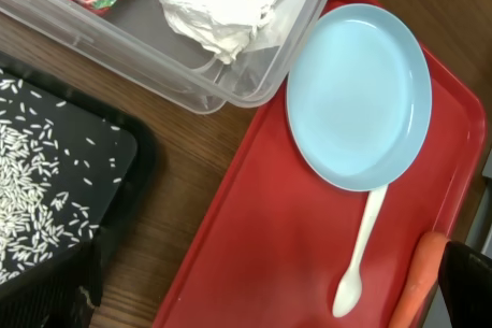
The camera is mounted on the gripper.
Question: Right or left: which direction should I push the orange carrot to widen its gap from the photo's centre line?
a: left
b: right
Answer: b

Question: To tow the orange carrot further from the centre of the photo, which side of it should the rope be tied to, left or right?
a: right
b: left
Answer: a

